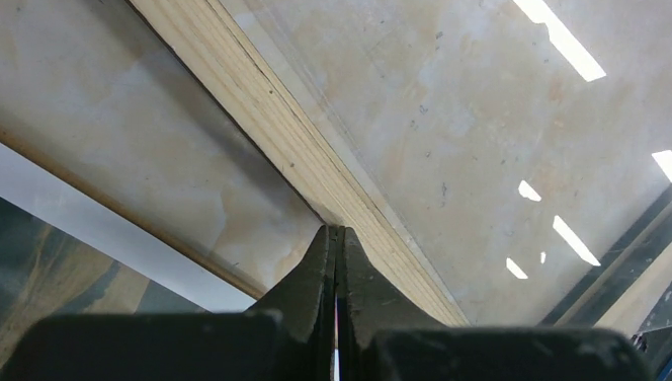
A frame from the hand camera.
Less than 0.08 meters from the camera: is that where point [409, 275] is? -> No
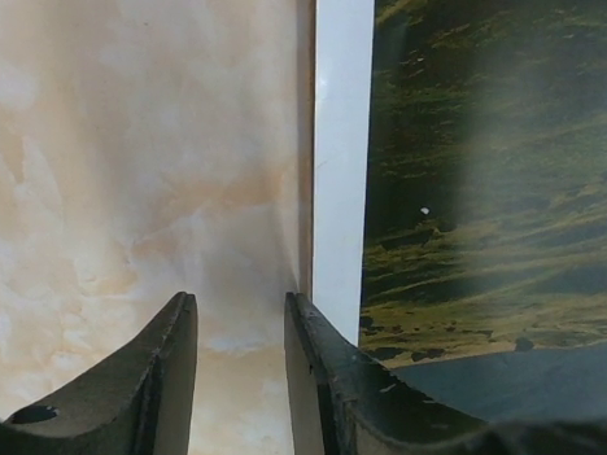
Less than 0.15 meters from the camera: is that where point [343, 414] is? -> Yes
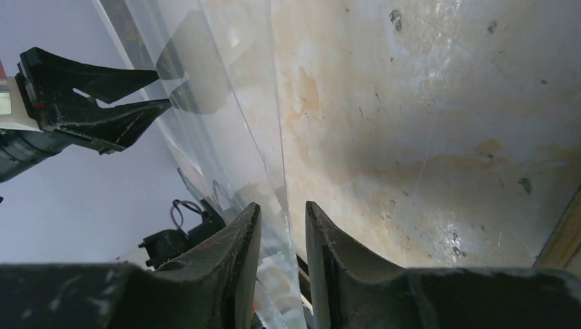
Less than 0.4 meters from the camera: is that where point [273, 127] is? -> Yes
